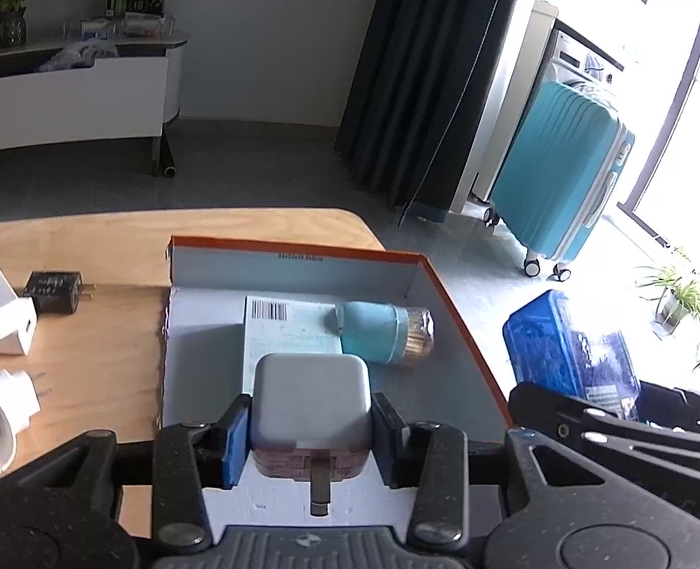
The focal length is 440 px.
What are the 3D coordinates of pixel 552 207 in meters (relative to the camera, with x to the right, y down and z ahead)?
(0.630, -0.242, 1.234)

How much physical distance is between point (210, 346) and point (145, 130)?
958 mm

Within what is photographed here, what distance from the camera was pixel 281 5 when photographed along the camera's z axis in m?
1.285

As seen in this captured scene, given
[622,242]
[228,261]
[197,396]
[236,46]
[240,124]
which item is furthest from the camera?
[622,242]

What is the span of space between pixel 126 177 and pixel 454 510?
53.58 inches

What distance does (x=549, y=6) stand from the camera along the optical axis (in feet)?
4.099

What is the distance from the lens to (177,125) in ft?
4.797

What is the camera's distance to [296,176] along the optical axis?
1.431 metres

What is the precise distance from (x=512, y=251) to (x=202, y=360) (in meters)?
1.370

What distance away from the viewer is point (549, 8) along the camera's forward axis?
1.254 meters

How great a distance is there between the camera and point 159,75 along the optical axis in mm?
940

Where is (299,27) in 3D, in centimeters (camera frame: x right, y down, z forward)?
(-16.4, -93.0, 136.6)

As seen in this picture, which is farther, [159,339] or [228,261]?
[228,261]

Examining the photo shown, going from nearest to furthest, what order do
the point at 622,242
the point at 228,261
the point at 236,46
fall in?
the point at 228,261, the point at 236,46, the point at 622,242

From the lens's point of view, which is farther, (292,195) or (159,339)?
(292,195)

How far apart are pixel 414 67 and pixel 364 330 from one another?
1.151 metres

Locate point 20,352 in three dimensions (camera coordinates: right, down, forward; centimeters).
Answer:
(-23.4, 4.6, 24.3)

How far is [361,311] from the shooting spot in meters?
0.311

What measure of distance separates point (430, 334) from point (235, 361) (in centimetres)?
14.3

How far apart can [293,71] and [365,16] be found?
34.9 centimetres

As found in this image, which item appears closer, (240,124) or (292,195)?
(292,195)

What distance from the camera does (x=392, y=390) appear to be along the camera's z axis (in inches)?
12.18

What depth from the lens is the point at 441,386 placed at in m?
0.315
